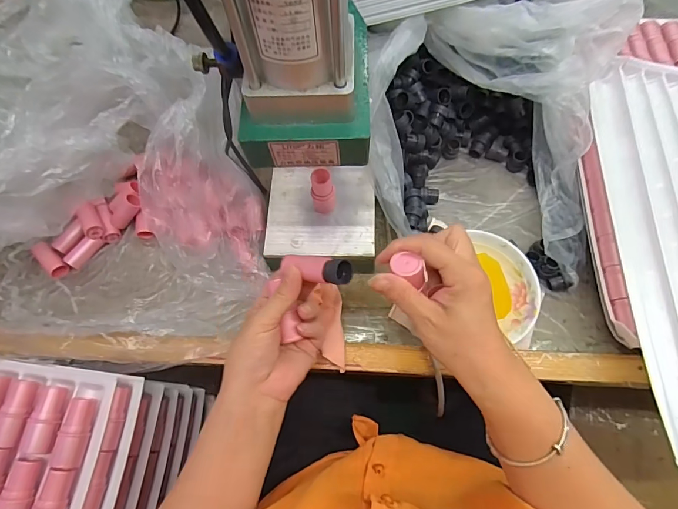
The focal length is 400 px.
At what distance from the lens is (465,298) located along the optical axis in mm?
280

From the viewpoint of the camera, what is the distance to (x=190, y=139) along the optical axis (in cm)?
42.3

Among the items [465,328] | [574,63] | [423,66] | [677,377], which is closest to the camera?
[465,328]

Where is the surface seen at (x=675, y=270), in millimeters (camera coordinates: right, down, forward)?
(330, 15, 388)

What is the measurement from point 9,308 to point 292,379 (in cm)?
35.4

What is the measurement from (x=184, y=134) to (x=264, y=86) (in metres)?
0.201

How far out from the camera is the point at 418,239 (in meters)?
0.300

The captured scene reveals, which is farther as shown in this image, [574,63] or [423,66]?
[423,66]

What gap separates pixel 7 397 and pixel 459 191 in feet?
1.721

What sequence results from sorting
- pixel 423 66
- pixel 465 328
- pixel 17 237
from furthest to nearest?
pixel 423 66 > pixel 17 237 > pixel 465 328

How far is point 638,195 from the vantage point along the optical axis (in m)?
0.414

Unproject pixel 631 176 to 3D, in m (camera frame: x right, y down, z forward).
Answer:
(0.310, -0.083, 0.420)

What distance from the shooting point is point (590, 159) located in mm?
435

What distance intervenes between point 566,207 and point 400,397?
341 mm

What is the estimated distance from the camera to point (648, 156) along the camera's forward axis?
0.428 meters

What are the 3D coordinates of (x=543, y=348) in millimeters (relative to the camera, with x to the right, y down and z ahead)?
(221, 102, 429)

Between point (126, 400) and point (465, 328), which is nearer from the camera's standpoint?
point (465, 328)

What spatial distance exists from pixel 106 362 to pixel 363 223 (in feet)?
1.002

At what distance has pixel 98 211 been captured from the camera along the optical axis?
1.635ft

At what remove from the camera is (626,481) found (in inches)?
27.82

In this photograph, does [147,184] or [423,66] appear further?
[423,66]

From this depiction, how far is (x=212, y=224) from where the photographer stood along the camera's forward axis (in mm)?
453

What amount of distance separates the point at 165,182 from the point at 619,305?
0.482m
